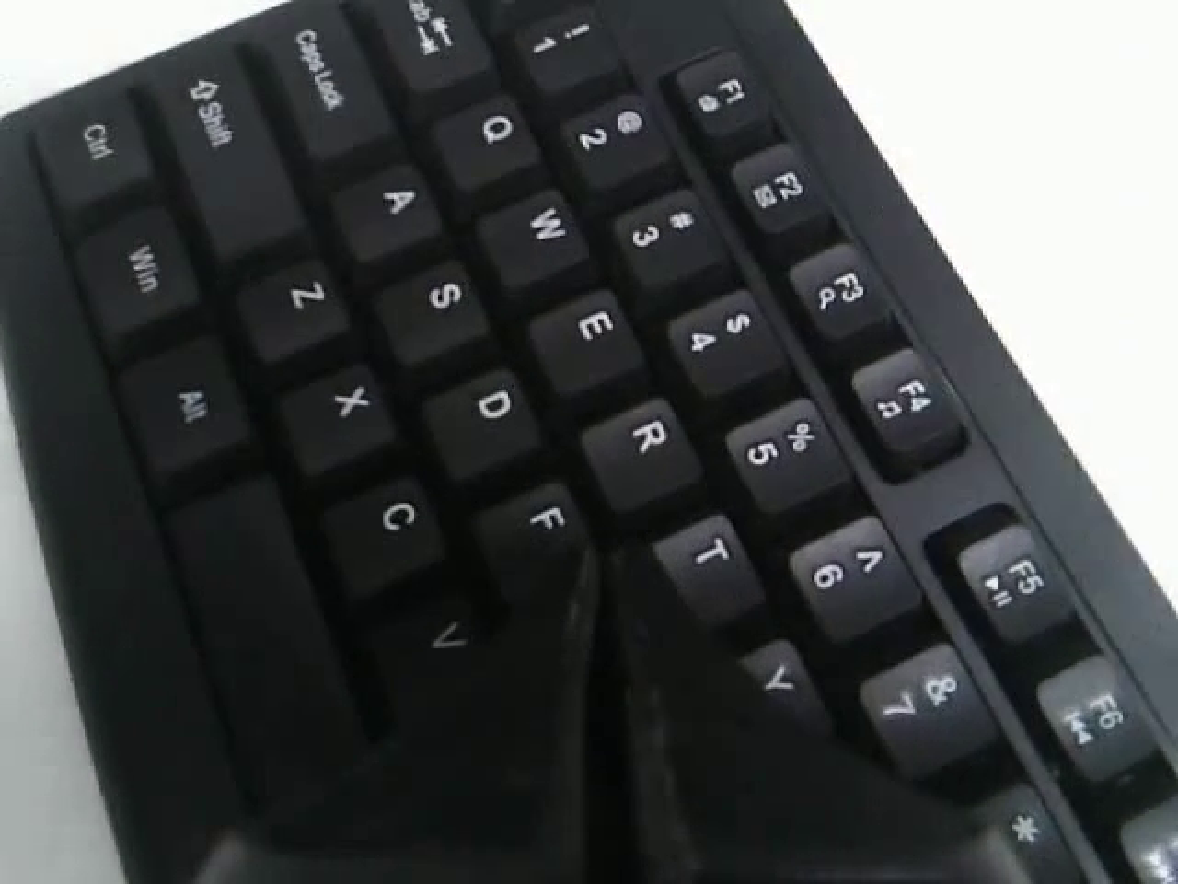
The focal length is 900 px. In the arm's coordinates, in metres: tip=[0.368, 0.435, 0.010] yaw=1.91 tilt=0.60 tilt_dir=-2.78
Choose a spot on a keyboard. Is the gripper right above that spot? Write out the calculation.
Keyboard: at (407, 304)
Where the gripper would land: (599, 658)
Gap right in the picture ≈ -0.030 m
Gap up in the picture ≈ 0.052 m
Picture right, in the arm's axes = (cos(yaw), sin(yaw)) = (cos(1.91), sin(1.91)) = (-0.333, 0.943)
Picture up, in the arm's axes = (-sin(yaw), cos(yaw)) = (-0.943, -0.333)
Move = gap right × picture right + gap up × picture up = -0.030 × (-0.333, 0.943) + 0.052 × (-0.943, -0.333) = (-0.039, -0.046) m
Target = tip + move = (0.368, 0.435) + (-0.039, -0.046) = (0.329, 0.389) m
Length of the move = √((-0.039)² + (-0.046)²) = 0.060 m
Lined up (within 0.02 m)? 0.060 ≥ 0.02, so no
